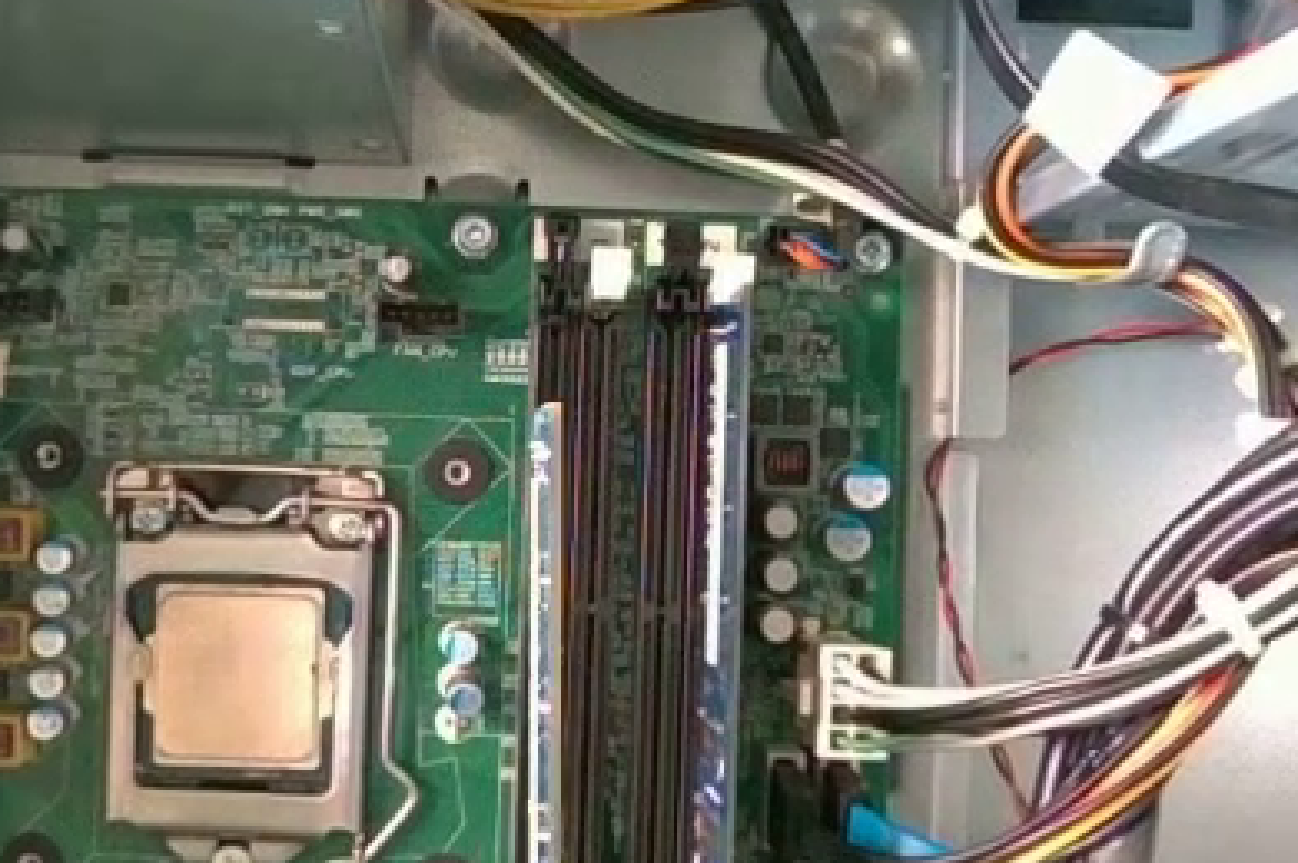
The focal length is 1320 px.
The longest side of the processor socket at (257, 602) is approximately 71 mm.
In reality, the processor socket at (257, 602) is 49 mm wide.
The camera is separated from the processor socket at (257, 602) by 236 mm.
